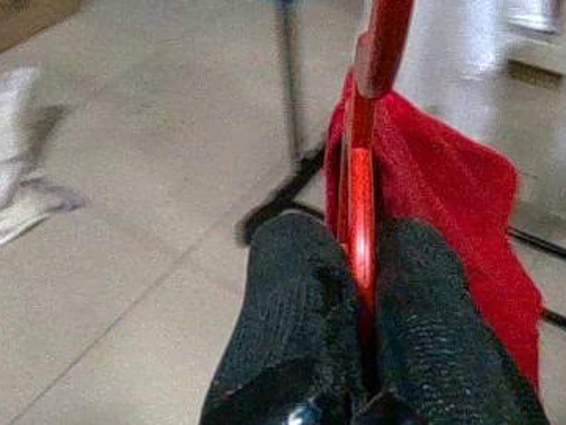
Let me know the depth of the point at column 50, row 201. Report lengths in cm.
Roughly 128cm.
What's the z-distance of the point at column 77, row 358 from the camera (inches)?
Roughly 40in.
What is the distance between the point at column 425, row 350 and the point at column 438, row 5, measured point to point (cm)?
Roughly 72cm.
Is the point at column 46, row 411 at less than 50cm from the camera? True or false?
False.
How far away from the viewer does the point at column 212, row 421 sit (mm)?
Roughly 62mm.
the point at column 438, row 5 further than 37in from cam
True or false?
False.
